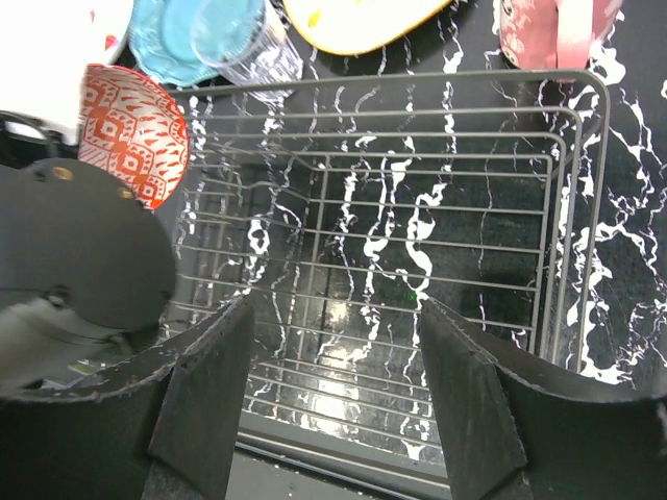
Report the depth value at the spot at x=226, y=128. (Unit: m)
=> 0.467 meters
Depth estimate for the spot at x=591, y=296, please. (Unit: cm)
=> 31.8 centimeters
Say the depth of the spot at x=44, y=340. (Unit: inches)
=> 4.4 inches
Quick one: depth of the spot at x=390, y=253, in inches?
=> 15.0 inches
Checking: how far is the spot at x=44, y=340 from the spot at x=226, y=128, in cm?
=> 39.5 centimeters
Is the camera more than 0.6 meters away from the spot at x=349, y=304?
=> no
